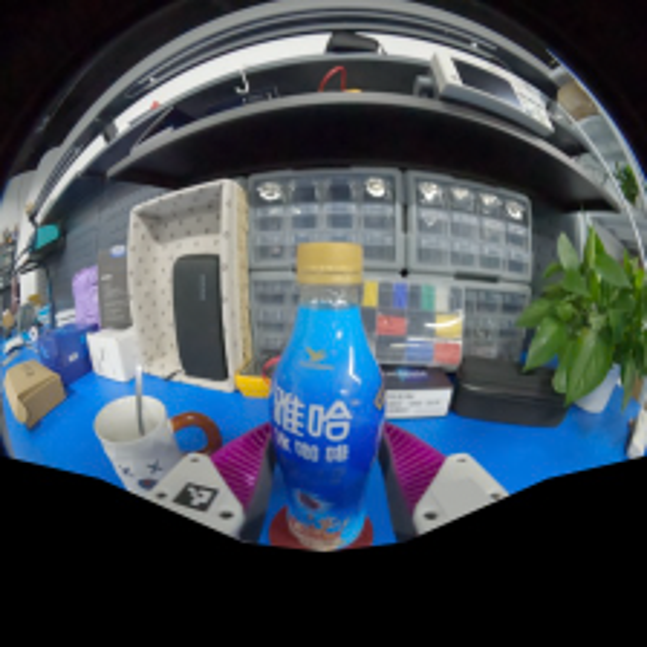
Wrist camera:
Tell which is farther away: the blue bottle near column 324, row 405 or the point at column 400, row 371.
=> point at column 400, row 371
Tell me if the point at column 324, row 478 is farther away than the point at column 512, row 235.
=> No.
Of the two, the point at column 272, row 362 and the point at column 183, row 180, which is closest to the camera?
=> point at column 272, row 362
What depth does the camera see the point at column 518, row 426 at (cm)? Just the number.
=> 26
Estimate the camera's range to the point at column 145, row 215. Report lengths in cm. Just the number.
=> 38
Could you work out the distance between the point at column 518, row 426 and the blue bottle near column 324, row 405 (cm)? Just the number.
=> 36
